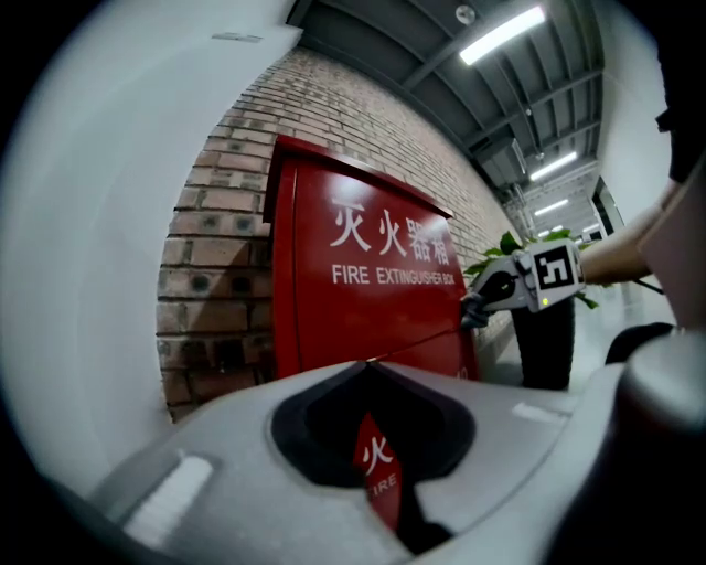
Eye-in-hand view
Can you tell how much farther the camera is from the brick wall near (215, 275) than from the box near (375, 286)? 7.3 centimeters.
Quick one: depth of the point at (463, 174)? 143.1 centimeters.
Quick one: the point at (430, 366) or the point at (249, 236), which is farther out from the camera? The point at (249, 236).
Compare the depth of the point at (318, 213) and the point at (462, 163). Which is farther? The point at (462, 163).
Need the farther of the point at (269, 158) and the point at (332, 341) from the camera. The point at (269, 158).
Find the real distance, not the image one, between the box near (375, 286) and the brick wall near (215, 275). 28.8 centimeters.
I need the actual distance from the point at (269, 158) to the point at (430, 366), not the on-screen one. 56.9 centimeters.
